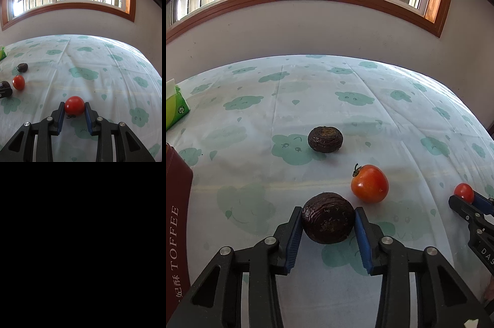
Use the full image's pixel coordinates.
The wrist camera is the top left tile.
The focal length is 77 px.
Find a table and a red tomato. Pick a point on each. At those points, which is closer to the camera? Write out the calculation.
Table: pixel (36, 74), depth ≈ 18.1 cm
Red tomato: pixel (74, 105), depth ≈ 10.2 cm
Depths: 10.2 < 18.1
Answer: red tomato
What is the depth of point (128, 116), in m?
0.110
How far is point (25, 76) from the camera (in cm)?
18.0
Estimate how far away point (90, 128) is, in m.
0.069
